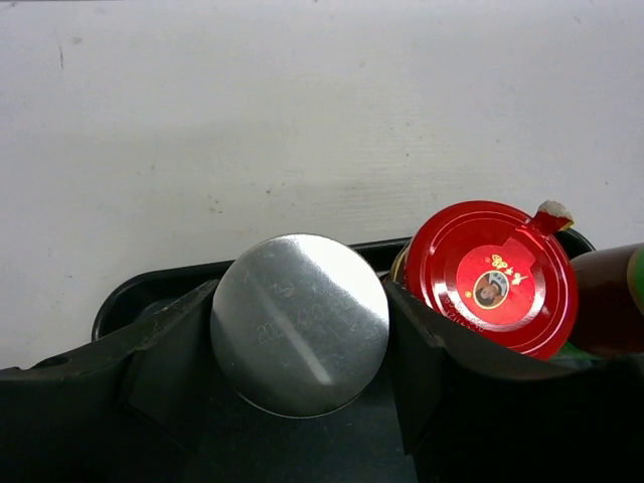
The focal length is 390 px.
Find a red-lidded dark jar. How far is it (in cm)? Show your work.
Location: (488, 266)
Opposite edges: (416, 234), (577, 301)
Size in pixels = √((577 - 416)² + (301 - 234)²) = 174 px
True size ≈ 6.4 cm
Depth = focal length · true size / size in pixels = 390 · 6.4 / 174 = 14.3 cm
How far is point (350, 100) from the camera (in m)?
0.330
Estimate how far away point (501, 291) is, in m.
0.145
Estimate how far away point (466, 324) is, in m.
0.142
